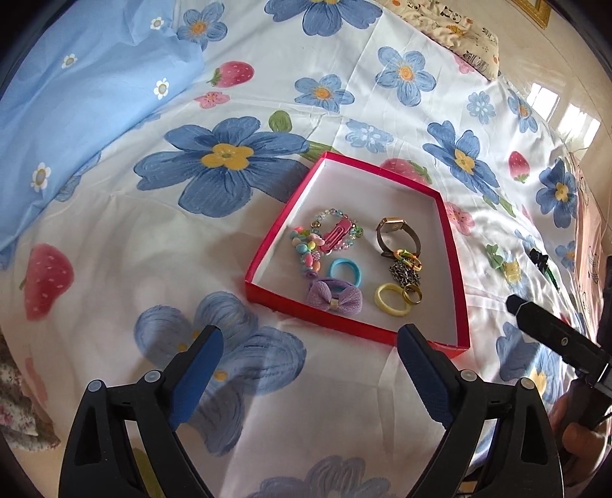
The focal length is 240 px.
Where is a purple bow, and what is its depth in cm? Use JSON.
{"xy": [347, 303], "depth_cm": 20.5}
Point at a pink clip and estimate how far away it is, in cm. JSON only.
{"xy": [334, 237], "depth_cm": 26.1}
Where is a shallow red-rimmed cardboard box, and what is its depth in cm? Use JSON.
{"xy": [368, 192], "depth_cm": 35.2}
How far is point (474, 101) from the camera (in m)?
0.45
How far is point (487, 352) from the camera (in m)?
0.19
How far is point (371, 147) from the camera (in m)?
0.46
